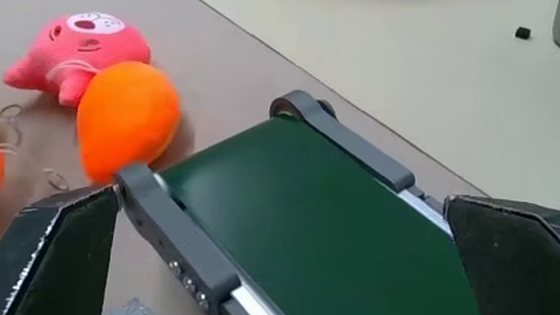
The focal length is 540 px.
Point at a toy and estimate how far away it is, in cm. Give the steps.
Location: (78, 45)
Edge pixels: (22, 88), (127, 25)
Size in the image = sqrt((127 - 22)^2 + (88 - 25)^2) = 122 px
Physical size ≈ 9.2 cm
Depth = focal length * physical size / size in the image = 540 * 9.2 / 122 = 40.7 cm
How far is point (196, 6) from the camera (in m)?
0.540
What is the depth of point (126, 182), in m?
0.257
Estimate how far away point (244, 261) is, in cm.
22.3
